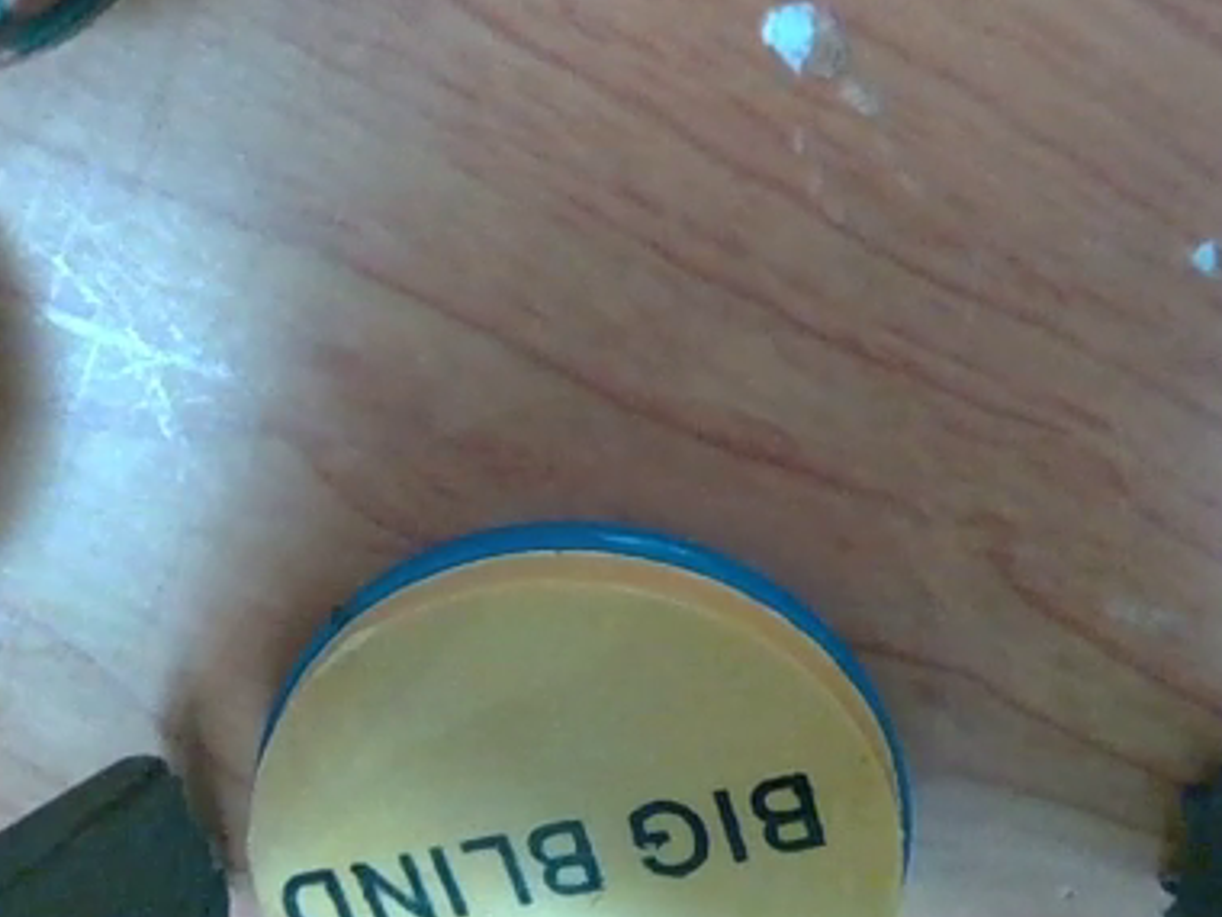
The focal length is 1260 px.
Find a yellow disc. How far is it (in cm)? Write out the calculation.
Position in the image: (583, 799)
Endpoints: (259, 786), (900, 869)
Apparent size = sqrt((900 - 259)**2 + (869 - 786)**2) = 646 px
Physical size ~ 4.6 cm
Distance from the camera = focal length * physical size / apparent size = 1260 * 4.6 / 646 = 9.0 cm
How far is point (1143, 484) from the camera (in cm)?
8.7
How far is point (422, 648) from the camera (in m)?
0.085
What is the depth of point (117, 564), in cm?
9.2
